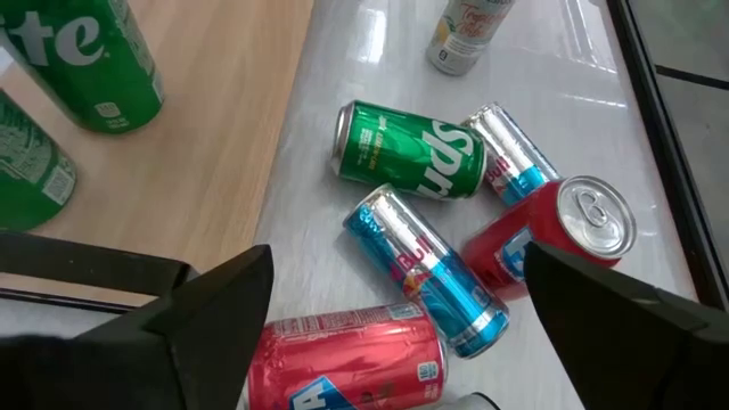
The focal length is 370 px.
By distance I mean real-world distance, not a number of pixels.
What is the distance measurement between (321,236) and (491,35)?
263 mm

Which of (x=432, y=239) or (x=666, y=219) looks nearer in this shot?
(x=432, y=239)

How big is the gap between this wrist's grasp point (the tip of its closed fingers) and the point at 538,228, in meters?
0.158

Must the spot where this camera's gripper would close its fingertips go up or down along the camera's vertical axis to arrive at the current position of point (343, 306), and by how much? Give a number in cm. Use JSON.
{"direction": "down", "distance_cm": 6.1}

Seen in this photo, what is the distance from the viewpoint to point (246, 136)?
27.8 centimetres

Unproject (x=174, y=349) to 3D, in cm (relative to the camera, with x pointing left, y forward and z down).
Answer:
(3.0, 5.8, 2.3)

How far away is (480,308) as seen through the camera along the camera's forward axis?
0.842ft

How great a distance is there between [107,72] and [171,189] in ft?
0.257

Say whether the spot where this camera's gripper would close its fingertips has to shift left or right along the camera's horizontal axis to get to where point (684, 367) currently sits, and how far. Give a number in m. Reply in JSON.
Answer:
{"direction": "right", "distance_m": 0.044}

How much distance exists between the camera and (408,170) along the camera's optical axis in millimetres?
289

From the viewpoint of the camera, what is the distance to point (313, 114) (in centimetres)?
35.6

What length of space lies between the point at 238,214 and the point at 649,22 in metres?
2.864

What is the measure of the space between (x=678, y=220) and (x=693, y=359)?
1.456 ft

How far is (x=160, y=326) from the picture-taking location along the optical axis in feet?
0.199

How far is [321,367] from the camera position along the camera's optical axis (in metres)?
0.214

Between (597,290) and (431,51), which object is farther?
(431,51)

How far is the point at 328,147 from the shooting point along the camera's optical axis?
13.57 inches

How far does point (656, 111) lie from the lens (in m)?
0.446

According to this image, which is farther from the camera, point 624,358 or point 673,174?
point 673,174

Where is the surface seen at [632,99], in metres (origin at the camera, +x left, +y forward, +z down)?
(-0.345, 0.469, -0.135)

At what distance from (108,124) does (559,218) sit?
11.57 inches

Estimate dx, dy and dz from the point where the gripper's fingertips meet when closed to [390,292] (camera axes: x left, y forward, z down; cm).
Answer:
(-1.2, 19.3, 5.2)

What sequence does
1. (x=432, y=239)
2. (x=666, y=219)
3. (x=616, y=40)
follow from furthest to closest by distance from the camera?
(x=616, y=40), (x=666, y=219), (x=432, y=239)

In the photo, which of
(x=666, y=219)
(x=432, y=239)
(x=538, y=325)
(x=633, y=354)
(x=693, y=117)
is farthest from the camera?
(x=693, y=117)

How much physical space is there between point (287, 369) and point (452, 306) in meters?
0.117

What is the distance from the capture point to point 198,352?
0.066 meters

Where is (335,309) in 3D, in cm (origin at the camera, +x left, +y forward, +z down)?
(2.1, 28.9, 8.1)
